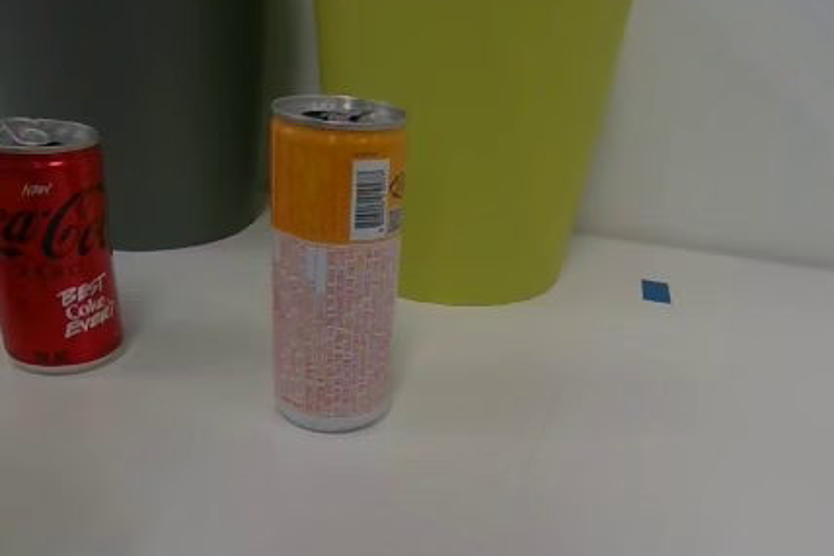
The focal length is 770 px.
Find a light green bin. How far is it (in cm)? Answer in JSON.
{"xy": [478, 71], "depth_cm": 39.5}
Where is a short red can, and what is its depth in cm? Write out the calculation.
Pixel: (55, 246)
Endpoints: (62, 121), (62, 369)
Span in pixels = 369 − 121 = 248 px
True span ≈ 11.0 cm
Depth = focal length × true span / span in pixels = 770 × 11.0 / 248 = 34.2 cm
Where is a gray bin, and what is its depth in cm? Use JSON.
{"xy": [127, 32], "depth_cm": 42.0}
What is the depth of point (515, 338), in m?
0.44
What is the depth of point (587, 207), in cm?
61.6
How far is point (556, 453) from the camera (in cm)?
34.2
